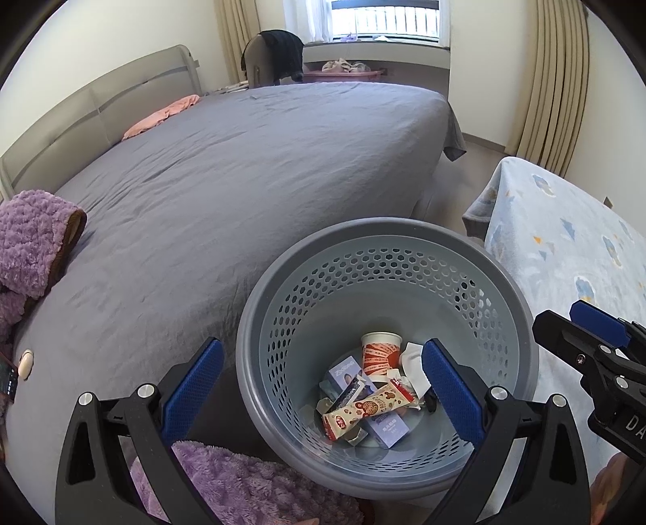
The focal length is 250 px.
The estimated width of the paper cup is 6 cm.
